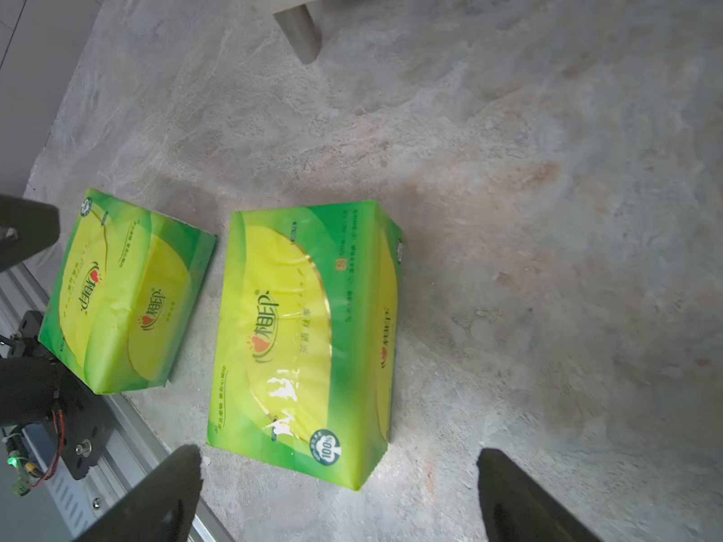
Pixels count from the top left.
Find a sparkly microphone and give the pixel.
Can't see any sparkly microphone.
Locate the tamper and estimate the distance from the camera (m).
Can't see any tamper.
